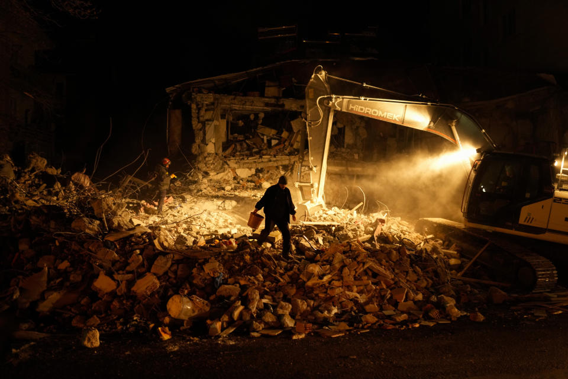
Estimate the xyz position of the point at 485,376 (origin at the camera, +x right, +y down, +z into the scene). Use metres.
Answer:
(2.11, 1.96, 3.92)

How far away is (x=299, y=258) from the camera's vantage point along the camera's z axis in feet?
22.7

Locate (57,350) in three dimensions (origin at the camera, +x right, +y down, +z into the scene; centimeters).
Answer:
(-257, 182, 425)

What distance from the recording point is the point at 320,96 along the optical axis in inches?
328

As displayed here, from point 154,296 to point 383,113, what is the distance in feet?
19.7

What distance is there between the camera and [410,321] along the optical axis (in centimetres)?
543

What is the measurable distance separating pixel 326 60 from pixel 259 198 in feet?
22.5

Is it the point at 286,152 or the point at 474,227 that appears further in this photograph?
the point at 286,152

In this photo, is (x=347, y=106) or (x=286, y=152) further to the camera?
(x=286, y=152)

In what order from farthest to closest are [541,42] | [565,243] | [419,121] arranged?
[541,42] → [419,121] → [565,243]

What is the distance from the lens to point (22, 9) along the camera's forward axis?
32.8 ft

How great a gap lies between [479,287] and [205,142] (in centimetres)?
1005

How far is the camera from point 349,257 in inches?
261

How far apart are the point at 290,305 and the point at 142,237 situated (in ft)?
9.18

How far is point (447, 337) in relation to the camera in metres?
4.88

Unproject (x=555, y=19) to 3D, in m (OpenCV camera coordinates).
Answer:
(11.84, -7.41, 16.31)

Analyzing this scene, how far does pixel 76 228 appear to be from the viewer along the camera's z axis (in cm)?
607

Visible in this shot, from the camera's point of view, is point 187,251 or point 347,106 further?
point 347,106

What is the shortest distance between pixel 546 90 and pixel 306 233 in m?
11.0

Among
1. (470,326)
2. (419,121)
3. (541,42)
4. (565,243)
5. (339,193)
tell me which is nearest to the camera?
(470,326)

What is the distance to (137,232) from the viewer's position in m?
6.41

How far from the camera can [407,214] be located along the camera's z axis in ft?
40.8

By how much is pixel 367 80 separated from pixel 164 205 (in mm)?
10311
